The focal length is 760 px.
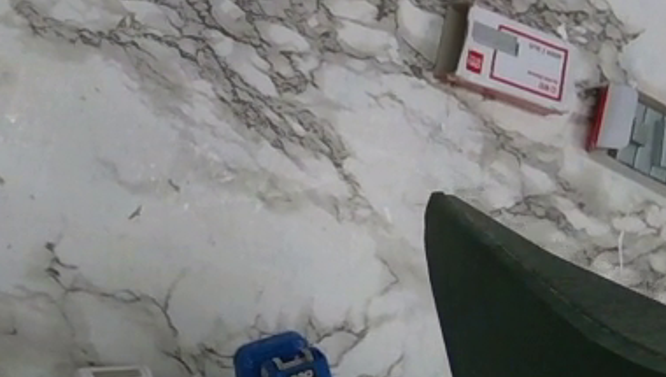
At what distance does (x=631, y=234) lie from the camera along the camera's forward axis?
1.418 ft

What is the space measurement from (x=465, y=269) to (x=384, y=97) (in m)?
0.236

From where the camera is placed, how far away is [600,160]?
420 mm

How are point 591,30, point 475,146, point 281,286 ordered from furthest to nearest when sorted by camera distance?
point 591,30
point 475,146
point 281,286

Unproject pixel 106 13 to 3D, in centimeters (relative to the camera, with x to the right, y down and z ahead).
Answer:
(-9.2, -7.0, 29.4)

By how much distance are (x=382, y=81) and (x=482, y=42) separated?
0.167 feet

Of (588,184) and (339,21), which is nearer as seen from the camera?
(339,21)

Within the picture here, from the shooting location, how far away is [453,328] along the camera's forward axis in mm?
136

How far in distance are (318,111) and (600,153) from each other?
168 millimetres

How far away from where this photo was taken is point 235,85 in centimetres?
32.1

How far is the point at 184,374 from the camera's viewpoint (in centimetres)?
31.6

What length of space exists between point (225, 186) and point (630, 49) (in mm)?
245

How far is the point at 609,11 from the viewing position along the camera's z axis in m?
0.421

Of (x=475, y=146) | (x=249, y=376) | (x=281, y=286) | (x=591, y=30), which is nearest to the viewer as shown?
(x=249, y=376)

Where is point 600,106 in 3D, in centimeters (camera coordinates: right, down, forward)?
(13.6, -4.3, 40.7)

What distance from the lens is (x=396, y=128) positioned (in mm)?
360

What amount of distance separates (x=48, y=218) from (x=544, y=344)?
9.17 inches

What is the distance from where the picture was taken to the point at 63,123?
11.34 inches

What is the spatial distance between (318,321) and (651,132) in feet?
0.703

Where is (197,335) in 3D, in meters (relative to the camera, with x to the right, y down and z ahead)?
(-0.057, 0.061, 0.318)

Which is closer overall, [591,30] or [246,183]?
[246,183]

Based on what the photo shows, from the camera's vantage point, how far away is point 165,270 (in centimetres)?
31.0

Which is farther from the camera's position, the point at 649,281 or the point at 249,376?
the point at 649,281
